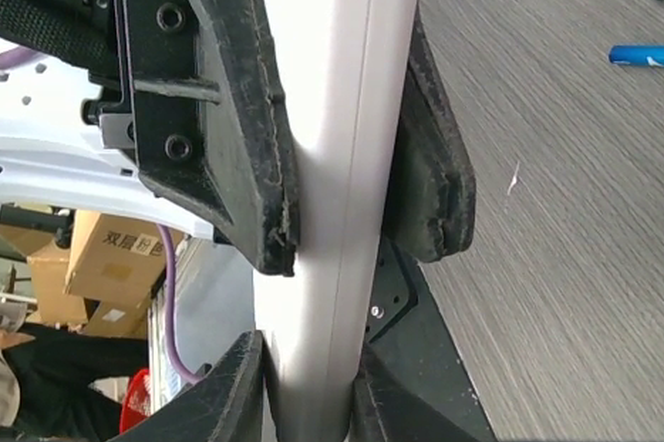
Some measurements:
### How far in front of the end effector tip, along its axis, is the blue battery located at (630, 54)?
~8.5 in

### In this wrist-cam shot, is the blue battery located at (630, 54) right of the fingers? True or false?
true

